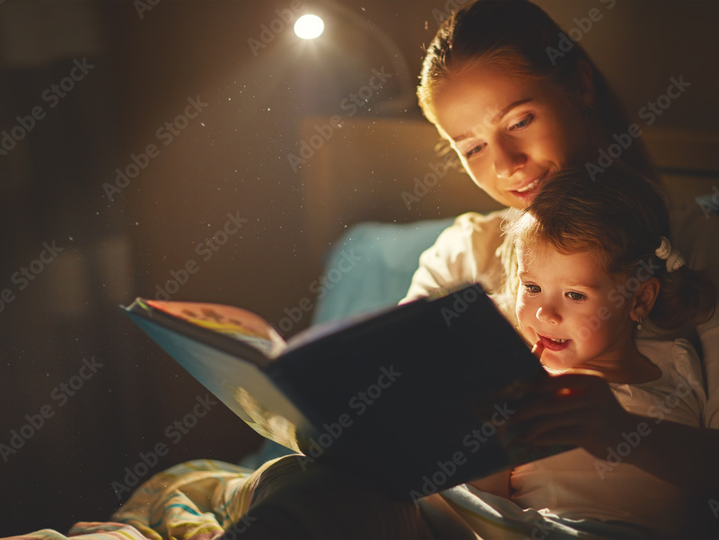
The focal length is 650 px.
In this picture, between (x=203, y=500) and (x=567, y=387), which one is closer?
(x=567, y=387)

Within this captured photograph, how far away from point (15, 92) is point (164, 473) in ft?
2.38

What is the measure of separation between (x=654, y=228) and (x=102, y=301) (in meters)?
0.95

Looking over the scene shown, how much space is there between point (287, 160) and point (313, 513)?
0.64 metres

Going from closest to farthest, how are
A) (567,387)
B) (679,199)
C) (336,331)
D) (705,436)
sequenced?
(336,331), (567,387), (705,436), (679,199)

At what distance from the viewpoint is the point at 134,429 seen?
1.20 metres

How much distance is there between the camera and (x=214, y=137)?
1.18 meters

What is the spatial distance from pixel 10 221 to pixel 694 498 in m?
1.21

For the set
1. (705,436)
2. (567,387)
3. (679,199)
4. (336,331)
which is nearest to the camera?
(336,331)

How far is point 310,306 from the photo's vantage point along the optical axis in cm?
122

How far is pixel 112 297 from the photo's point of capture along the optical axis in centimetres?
119

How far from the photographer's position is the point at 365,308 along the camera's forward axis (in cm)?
119

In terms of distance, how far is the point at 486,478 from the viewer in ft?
3.04

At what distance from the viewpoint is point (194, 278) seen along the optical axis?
1.20 m

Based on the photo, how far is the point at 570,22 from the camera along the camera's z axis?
1089mm

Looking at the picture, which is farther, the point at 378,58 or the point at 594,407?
the point at 378,58

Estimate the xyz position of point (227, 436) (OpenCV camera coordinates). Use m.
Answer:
(-0.24, 0.31, 1.21)

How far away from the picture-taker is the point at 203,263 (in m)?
1.20

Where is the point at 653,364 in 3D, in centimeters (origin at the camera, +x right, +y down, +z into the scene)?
(46, 15, 99)

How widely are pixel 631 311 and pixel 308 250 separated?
0.56m

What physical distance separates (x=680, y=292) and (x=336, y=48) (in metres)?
0.72

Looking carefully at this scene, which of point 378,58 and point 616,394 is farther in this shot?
point 378,58

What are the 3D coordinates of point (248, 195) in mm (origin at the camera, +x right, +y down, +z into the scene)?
(-200, -134, 1178)
